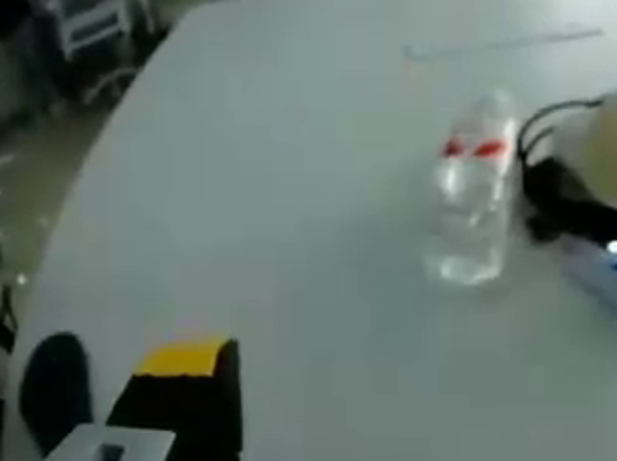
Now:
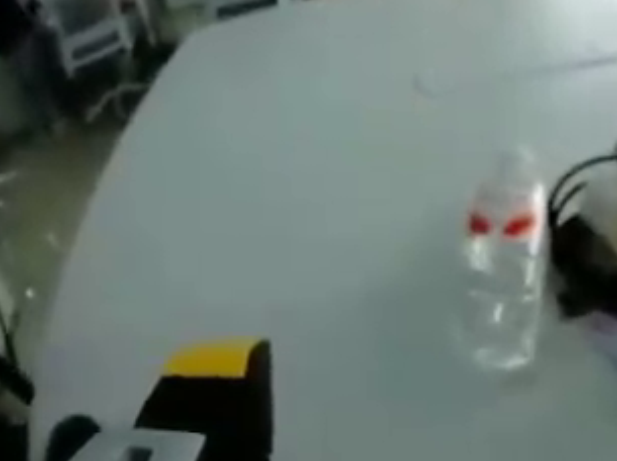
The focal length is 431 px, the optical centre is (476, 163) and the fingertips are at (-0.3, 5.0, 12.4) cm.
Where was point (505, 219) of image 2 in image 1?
[476, 143]
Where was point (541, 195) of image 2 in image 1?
[511, 127]
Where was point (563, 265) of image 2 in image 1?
[534, 196]
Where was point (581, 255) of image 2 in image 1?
[551, 188]
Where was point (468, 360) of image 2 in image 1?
[439, 279]
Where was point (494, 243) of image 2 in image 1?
[465, 164]
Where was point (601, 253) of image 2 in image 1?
[570, 186]
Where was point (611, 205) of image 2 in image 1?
[580, 142]
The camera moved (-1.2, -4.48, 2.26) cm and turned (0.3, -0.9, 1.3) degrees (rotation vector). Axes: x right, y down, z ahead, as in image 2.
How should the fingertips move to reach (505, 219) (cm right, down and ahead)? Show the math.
Same point in image 1: (476, 143)
Lens distortion: small
Corrected for the turn = (476, 143) rotated by (-0.3, 0.9, -1.3) degrees = (482, 145)
Shift in y = 145 - 219 = -74 px
Pixels from centre = 145 - 163 = -18 px
Depth = (focal length × move down - pixels from centre × move ahead) / shift = (431 × (-4.48) - (-18) × 2.26) / (-74) = (-1930.88 - (-40.68)) / (-74) = -1890.2 / (-74) = 25.5 cm
Right of the camera = (x - centre x) × depth / focal length = (505 - 476) × 25.5 / 431 = 1.7 cm
Down from the camera = (y - centre y) × depth / focal length = (219 - 163) × 25.5 / 431 = 3.3 cm
Offset = (right, down, depth) - fingertips = (1.7, 3.3, 25.5) - (-0.3, 5.0, 12.4) = (2.0, -1.7, 13.1) cm
Between the fingers? no
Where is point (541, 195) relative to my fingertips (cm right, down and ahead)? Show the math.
Same point in image 1: (511, 127)
Lens distortion: small
Corrected for the turn = (511, 127) rotated by (-0.3, 0.9, -1.3) degrees = (517, 128)
Shift in y = 128 - 195 = -67 px
Pixels from centre = 128 - 163 = -35 px
Depth = (focal length × move down - pixels from centre × move ahead) / shift = (431 × (-4.48) - (-35) × 2.26) / (-67) = (-1930.88 - (-79.1)) / (-67) = -1851.78 / (-67) = 27.6 cm
Right of the camera = (x - centre x) × depth / focal length = (541 - 476) × 27.6 / 431 = 4.2 cm
Down from the camera = (y - centre y) × depth / focal length = (195 - 163) × 27.6 / 431 = 2.0 cm
Offset = (right, down, depth) - fingertips = (4.2, 2.0, 27.6) - (-0.3, 5.0, 12.4) = (4.5, -3.0, 15.2) cm
Between the fingers? no
